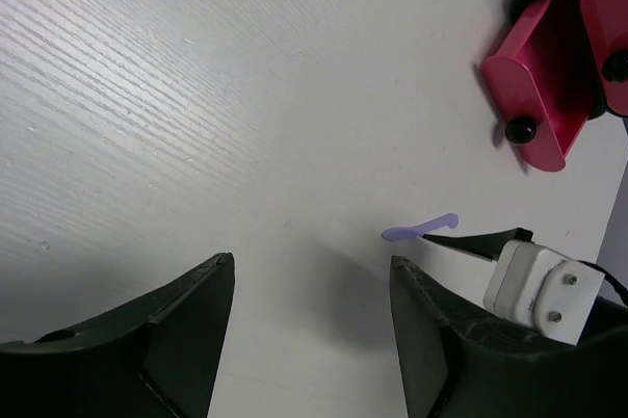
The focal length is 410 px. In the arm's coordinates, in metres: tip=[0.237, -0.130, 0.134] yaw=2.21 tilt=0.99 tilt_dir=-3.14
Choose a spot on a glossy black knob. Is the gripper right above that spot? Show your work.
Glossy black knob: at (622, 64)
Spot straight below the gripper: (178, 222)
Offset right in the image: about 0.396 m
Offset up in the image: about 0.127 m
Image right, in the arm's axes = (cos(yaw), sin(yaw)) = (cos(2.21), sin(2.21)) = (-0.597, 0.803)
Image up, in the arm's axes = (-sin(yaw), cos(yaw)) = (-0.803, -0.597)
Move = offset right * image right + offset up * image up = 0.396 * (-0.597, 0.803) + 0.127 * (-0.803, -0.597) = (-0.338, 0.242) m
Goal = tip + move = (0.237, -0.130) + (-0.338, 0.242) = (-0.101, 0.112) m
Length of the move = sqrt((-0.338)^2 + 0.242^2) = 0.416 m
Lined up (within 0.02 m)? 0.416 >= 0.02, so no
